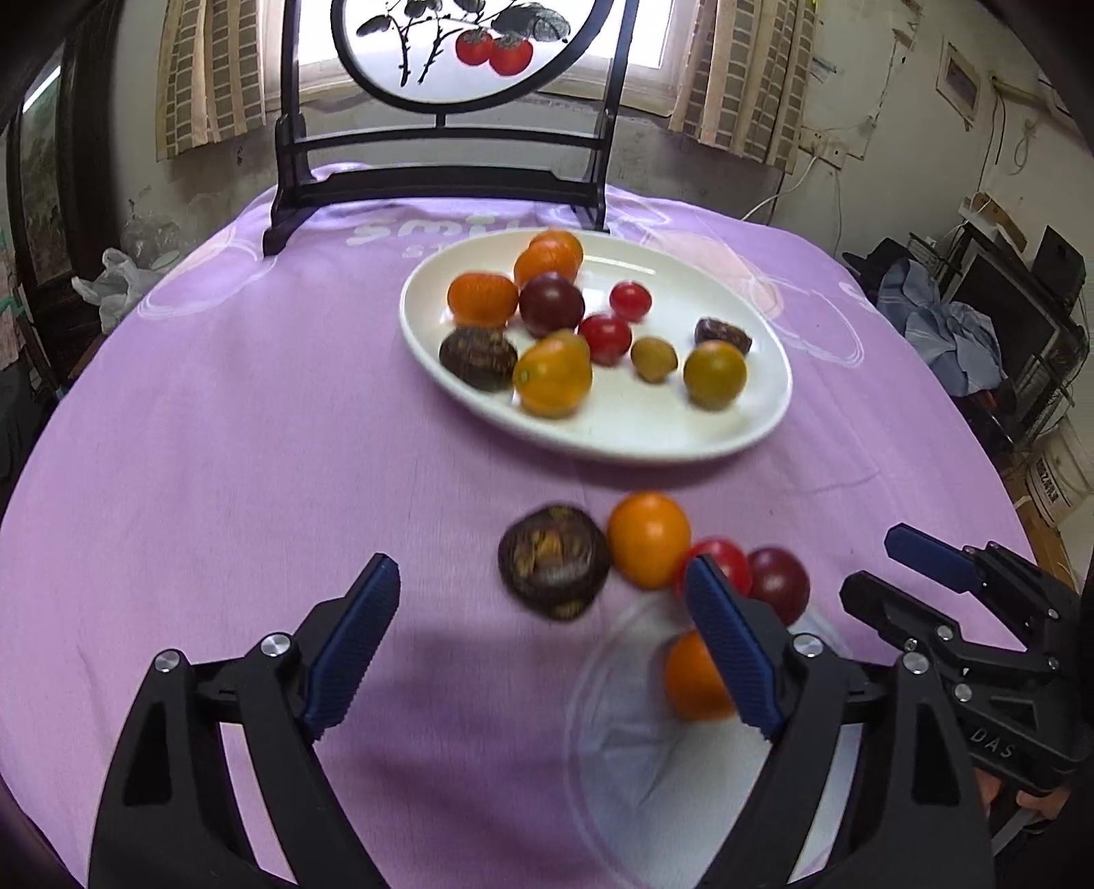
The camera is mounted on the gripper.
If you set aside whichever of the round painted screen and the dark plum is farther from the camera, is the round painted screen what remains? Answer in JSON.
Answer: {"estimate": "no"}
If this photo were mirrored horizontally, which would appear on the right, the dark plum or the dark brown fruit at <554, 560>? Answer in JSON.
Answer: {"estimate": "the dark brown fruit"}
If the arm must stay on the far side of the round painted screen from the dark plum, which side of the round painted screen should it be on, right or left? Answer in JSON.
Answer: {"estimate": "left"}
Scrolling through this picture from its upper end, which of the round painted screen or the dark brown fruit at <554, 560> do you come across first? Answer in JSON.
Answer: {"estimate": "the round painted screen"}
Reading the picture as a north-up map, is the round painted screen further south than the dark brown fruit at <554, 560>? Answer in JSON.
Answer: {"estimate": "no"}
